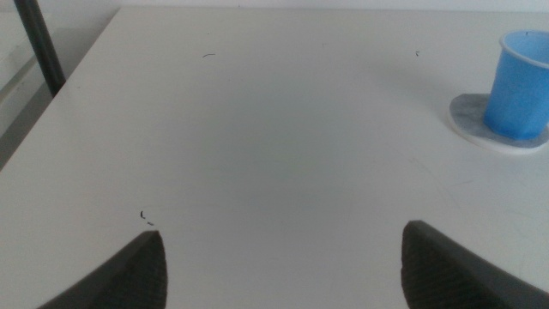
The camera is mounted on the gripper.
[request] State the distance between the gripper fingertips and the cup. Answer in centimetres.
[reply] ~28.2 cm
